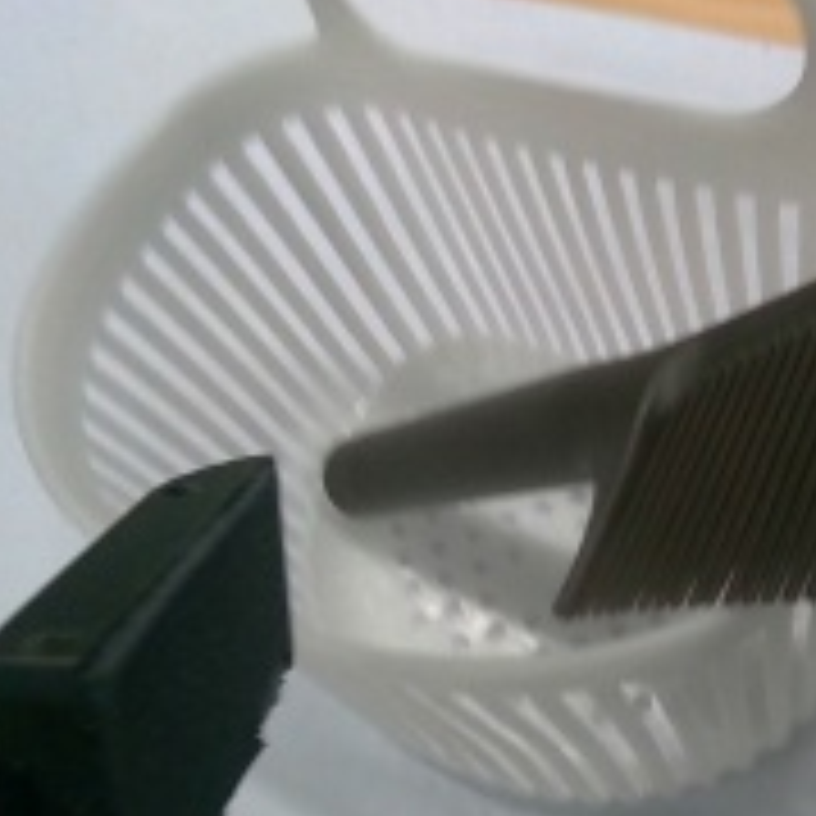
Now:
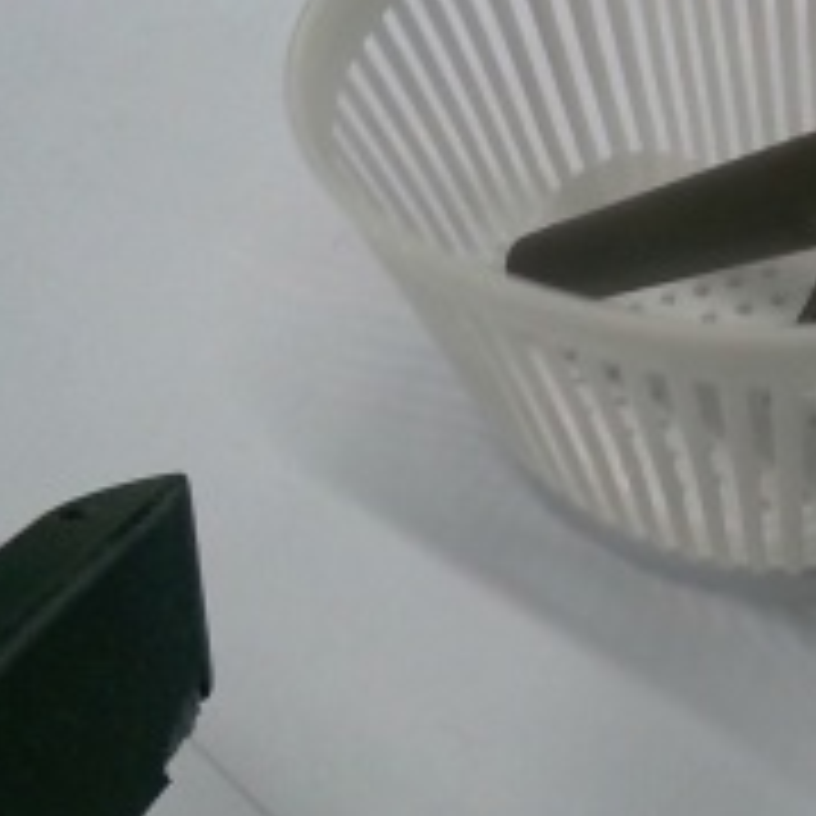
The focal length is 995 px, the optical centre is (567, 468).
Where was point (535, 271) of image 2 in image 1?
[354, 484]
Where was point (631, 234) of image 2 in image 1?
[427, 459]
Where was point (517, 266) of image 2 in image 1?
[334, 477]
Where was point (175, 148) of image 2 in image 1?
[1, 347]
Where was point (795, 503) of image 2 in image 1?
[605, 758]
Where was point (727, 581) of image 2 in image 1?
[573, 804]
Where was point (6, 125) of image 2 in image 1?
out of view
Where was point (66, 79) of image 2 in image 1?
out of view
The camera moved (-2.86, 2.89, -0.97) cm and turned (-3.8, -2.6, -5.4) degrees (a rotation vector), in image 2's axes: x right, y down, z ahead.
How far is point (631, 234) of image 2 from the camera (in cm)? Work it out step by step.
Same point in image 1: (427, 459)
Lens distortion: small
Without the rotation = (427, 459) rotated by (3.8, 2.6, 5.4) degrees = (477, 382)
Disparity in x = 477 − 631 = -154 px
Pixels from centre = 477 − 567 = -90 px
Depth = (focal length × move right − pixels from centre × move ahead) / disparity = (995 × (-2.86) − (-90) × (-0.97)) / (-154) = (-2845.7 − 87.3) / (-154) = -2933 / (-154) = 19.0 cm
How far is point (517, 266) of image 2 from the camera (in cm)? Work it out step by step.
Same point in image 1: (334, 477)
Lens distortion: small
Without the rotation = (334, 477) rotated by (3.8, 2.6, 5.4) degrees = (384, 392)
Disparity in x = 384 − 517 = -133 px
Pixels from centre = 384 − 567 = -183 px
Depth = (focal length × move right − pixels from centre × move ahead) / disparity = (995 × (-2.86) − (-183) × (-0.97)) / (-133) = (-2845.7 − 177.51) / (-133) = -3023.21 / (-133) = 22.7 cm
